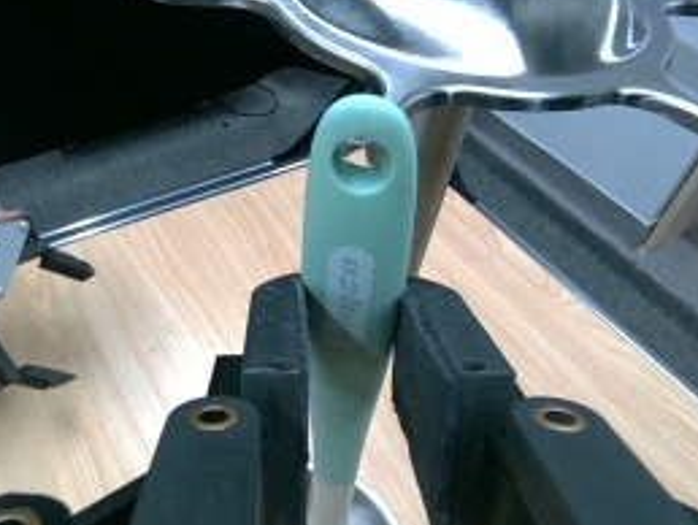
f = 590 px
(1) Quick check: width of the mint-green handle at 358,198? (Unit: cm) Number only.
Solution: 1.6
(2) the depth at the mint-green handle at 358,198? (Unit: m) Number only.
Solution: 0.088
